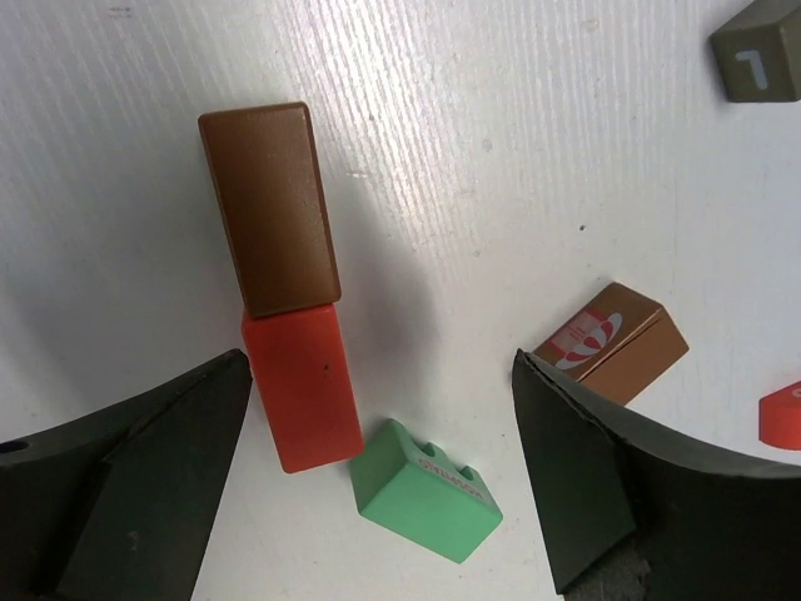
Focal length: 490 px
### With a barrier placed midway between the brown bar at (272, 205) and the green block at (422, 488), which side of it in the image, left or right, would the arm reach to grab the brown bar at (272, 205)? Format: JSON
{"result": "left"}

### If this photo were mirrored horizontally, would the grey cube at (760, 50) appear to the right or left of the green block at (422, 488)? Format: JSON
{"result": "left"}

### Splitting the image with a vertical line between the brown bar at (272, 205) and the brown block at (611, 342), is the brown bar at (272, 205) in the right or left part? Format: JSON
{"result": "left"}

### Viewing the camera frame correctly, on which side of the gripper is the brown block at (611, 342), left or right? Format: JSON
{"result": "right"}

